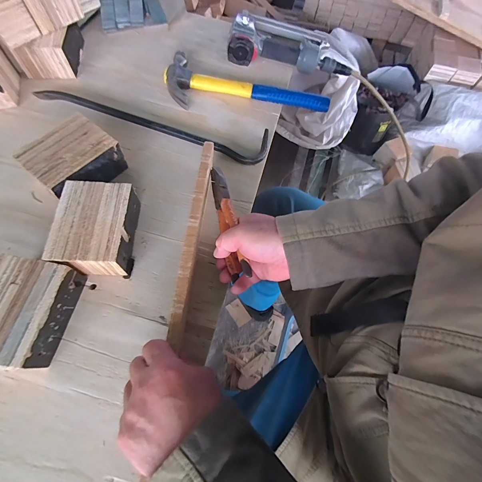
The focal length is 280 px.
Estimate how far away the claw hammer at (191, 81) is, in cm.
55.9
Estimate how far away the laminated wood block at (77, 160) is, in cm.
44.2
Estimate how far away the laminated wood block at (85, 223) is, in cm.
40.2
